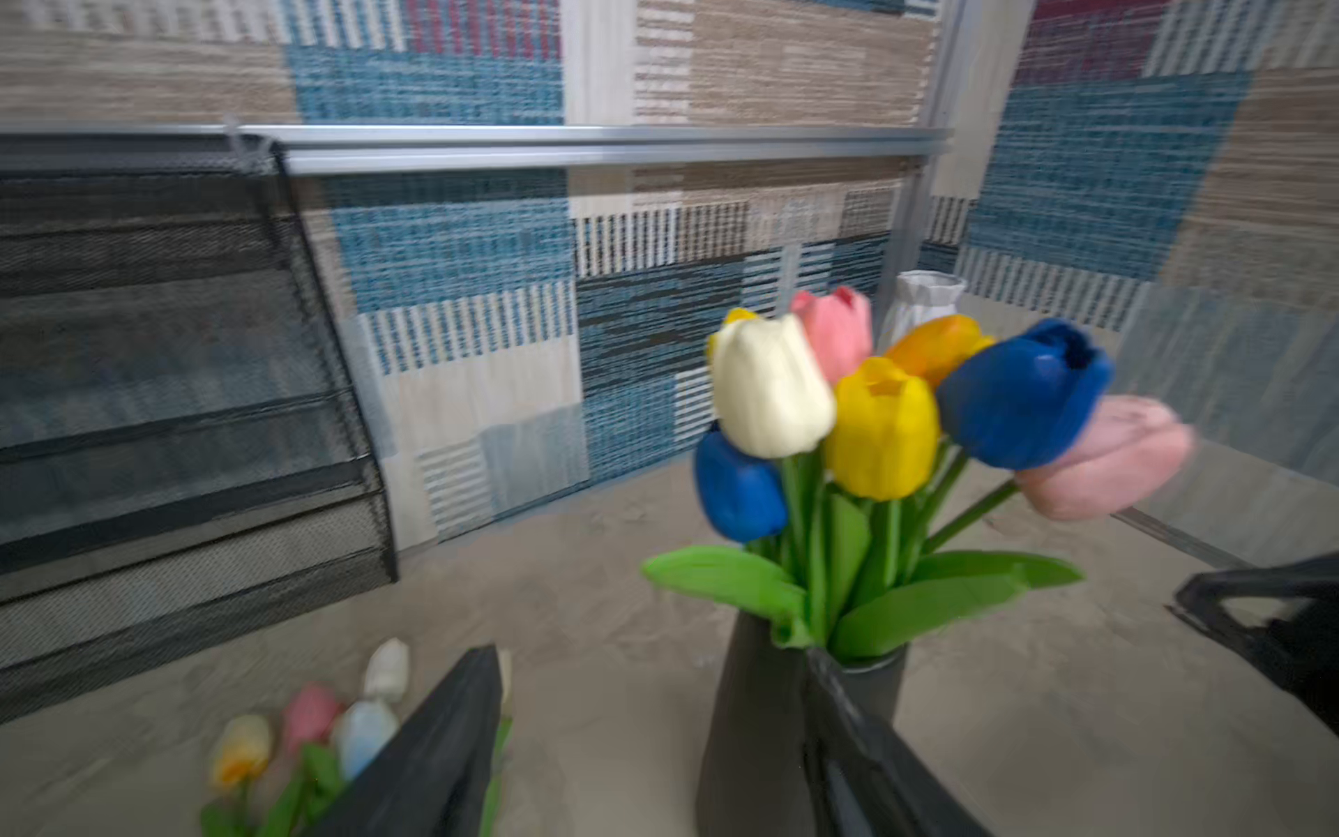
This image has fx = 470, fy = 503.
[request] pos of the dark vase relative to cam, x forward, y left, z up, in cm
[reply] (23.2, -5.4, -17.4)
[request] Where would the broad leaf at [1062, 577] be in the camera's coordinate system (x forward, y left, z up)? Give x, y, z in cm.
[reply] (14.8, -13.3, -5.1)
